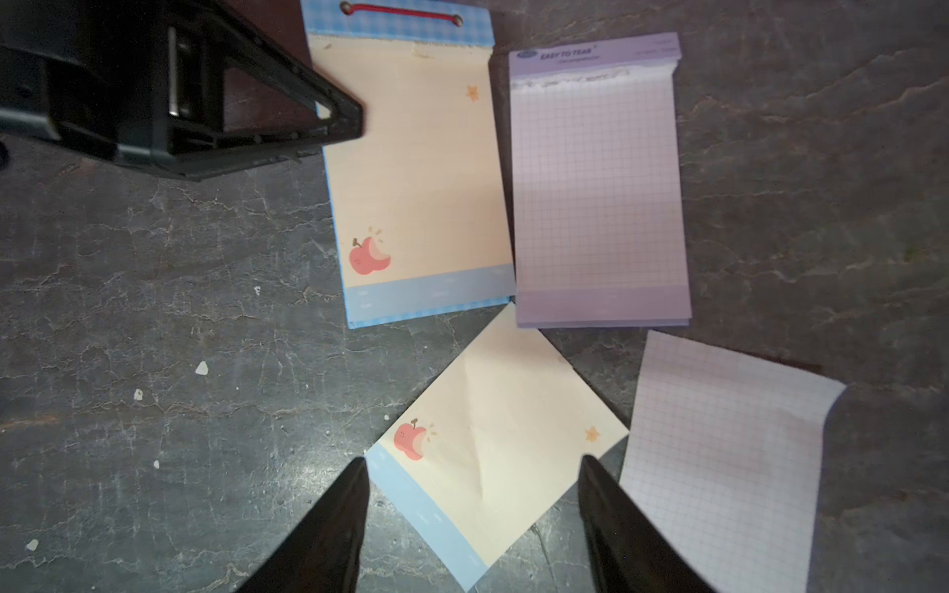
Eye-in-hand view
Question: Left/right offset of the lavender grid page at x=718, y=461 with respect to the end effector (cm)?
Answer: right 12.9 cm

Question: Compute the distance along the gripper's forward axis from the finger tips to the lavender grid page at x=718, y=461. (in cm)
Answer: 5.6 cm

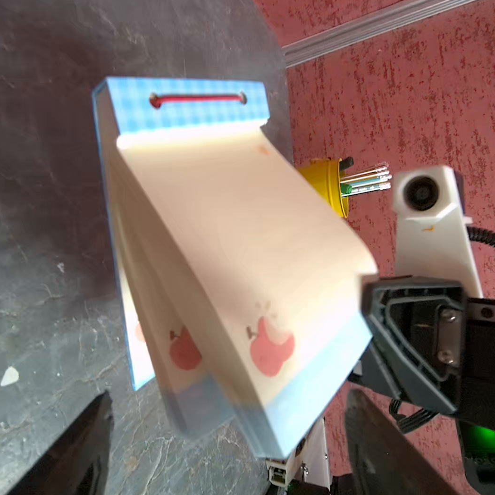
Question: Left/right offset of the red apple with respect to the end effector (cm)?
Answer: right 1.4 cm

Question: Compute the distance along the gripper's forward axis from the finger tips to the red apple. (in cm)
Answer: 1.7 cm

